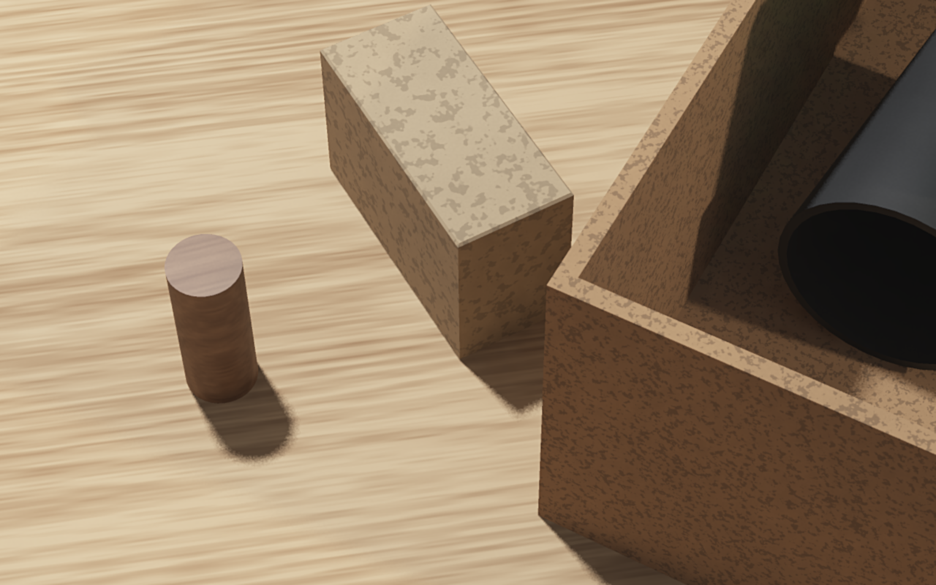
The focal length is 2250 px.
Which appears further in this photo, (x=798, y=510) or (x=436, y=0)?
(x=436, y=0)

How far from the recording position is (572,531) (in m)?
0.685

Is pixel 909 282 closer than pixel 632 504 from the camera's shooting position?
No

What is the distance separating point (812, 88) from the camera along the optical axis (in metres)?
0.782

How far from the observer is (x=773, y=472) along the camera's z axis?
60.4cm

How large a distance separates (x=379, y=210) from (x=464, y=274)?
0.196 feet

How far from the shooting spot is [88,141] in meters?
0.776

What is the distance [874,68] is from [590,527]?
214 mm

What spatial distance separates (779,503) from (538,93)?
22.3 centimetres

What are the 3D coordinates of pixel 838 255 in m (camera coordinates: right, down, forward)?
(0.119, -0.012, 0.724)

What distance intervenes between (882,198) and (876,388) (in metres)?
0.075

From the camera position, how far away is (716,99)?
25.82 inches

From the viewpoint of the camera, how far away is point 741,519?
0.630m

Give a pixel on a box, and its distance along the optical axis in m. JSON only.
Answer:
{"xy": [445, 178], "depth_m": 0.687}

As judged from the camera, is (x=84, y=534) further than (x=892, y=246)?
No

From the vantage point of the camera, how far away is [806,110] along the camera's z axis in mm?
778

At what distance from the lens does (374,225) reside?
0.747 metres

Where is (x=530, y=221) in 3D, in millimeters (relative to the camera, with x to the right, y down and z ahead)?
(19, -22, 683)
